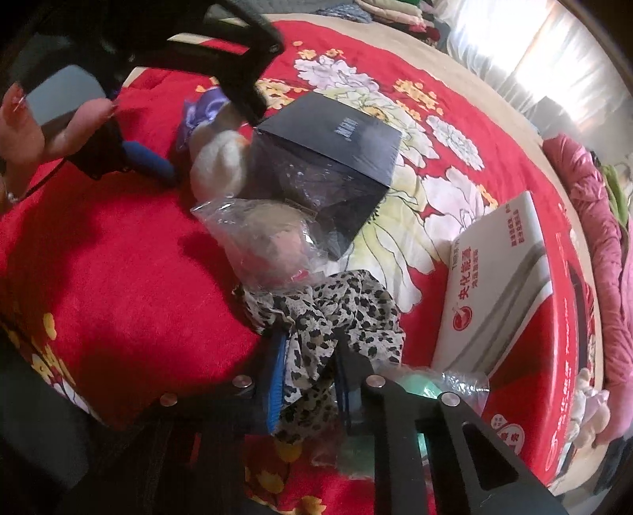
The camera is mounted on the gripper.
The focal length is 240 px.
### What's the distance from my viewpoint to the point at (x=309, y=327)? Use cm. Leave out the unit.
11.3

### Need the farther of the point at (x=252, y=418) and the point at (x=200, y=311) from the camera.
point at (x=200, y=311)

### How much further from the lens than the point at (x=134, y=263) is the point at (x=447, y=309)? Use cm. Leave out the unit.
2.6

